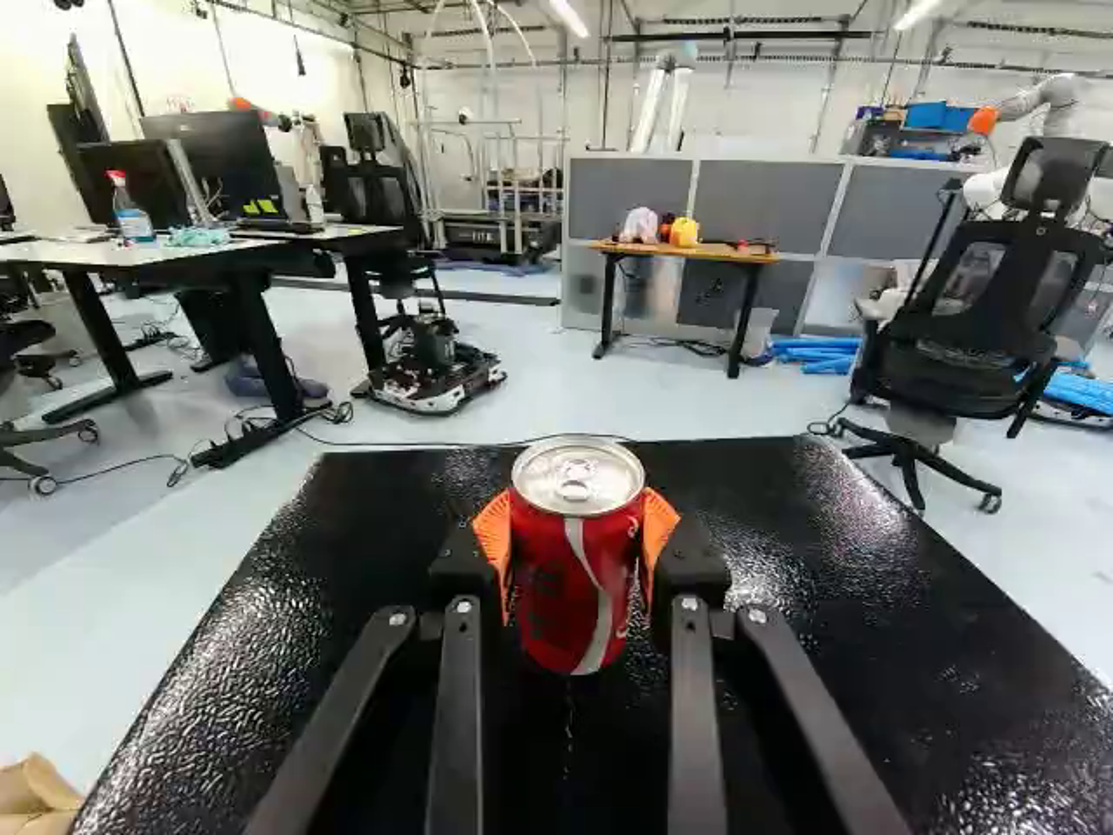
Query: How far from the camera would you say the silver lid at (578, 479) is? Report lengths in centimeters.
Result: Approximately 16.4 centimeters.
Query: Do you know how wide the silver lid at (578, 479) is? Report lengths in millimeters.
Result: Approximately 53 millimeters.
